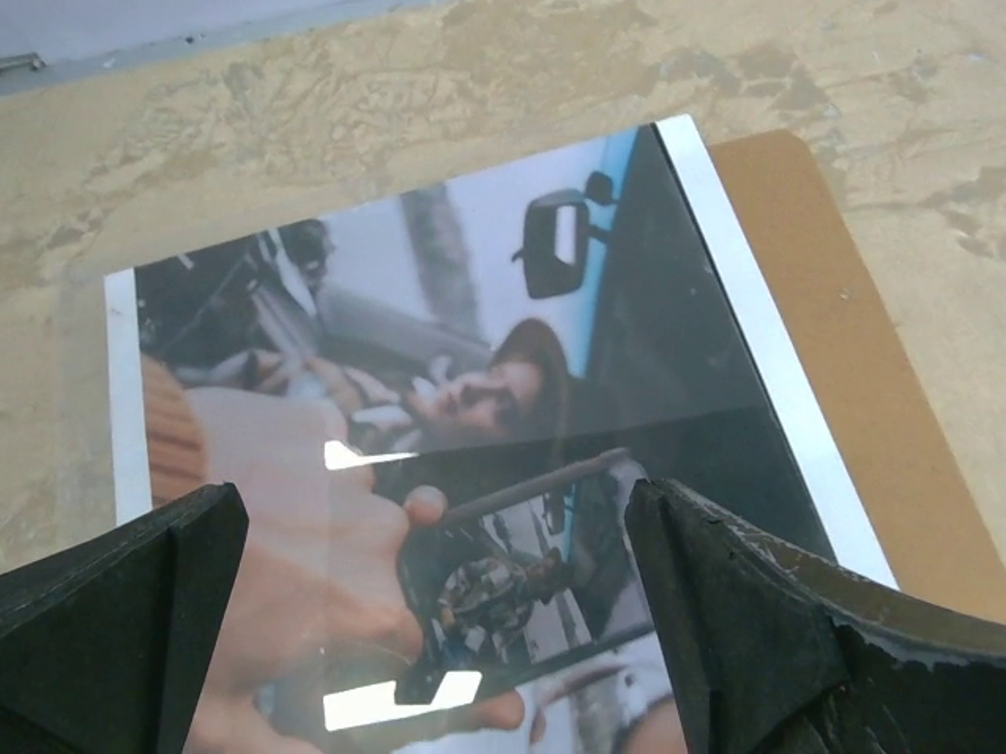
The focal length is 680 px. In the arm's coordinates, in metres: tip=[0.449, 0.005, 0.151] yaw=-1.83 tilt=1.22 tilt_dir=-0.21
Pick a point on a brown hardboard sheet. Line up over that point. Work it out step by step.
Brown hardboard sheet: at (935, 541)
Going straight down, the gripper lands at: (495, 567)
Offset right in the image ≈ 0.167 m
Offset up in the image ≈ 0.007 m
Image right, in the arm's axes = (cos(yaw), sin(yaw)) = (cos(-1.83), sin(-1.83)) = (-0.256, -0.967)
Image up, in the arm's axes = (-sin(yaw), cos(yaw)) = (0.967, -0.256)
Move = offset right · image right + offset up · image up = 0.167 · (-0.256, -0.967) + 0.007 · (0.967, -0.256) = (-0.036, -0.163) m
New position = tip + move = (0.449, 0.005) + (-0.036, -0.163) = (0.413, -0.158) m
Distance to move = √((-0.036)² + (-0.163)²) = 0.167 m
Already lined up (within 0.02 m)? 0.167 ≥ 0.02, so no
